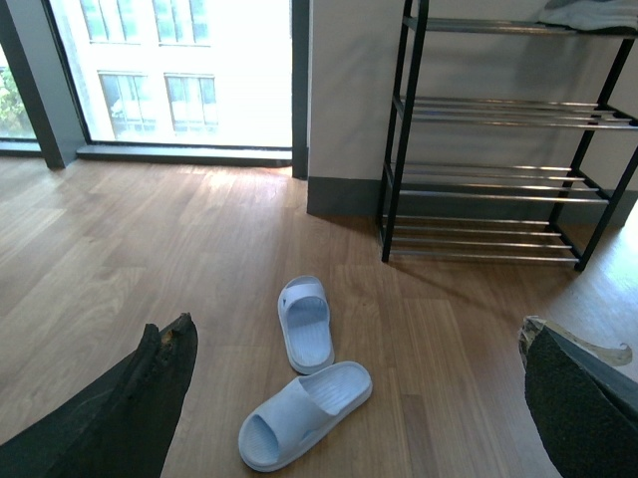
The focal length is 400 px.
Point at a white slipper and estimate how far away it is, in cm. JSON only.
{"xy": [286, 425], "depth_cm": 54.4}
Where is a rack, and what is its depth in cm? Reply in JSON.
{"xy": [460, 236], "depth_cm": 104.1}
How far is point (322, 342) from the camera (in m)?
0.700
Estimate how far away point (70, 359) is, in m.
0.702
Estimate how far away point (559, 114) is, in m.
0.886
